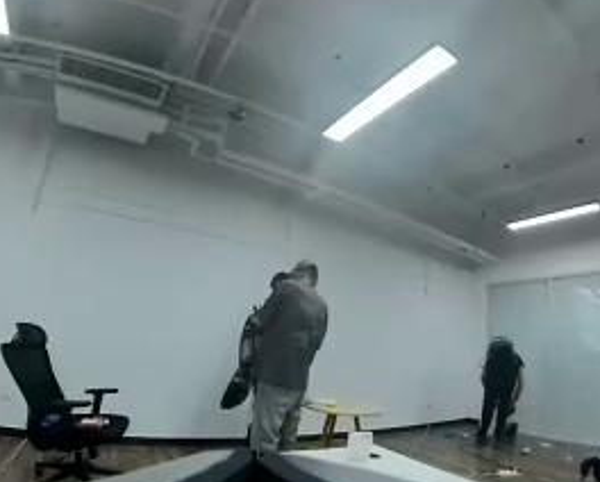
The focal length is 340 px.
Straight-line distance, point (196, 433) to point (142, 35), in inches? 132 in
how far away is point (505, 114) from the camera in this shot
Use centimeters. 327 cm
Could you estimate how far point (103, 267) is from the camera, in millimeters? 2589 mm
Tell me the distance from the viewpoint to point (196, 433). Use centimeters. 269 cm
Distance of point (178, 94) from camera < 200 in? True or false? true
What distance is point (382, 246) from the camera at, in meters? 4.23 m
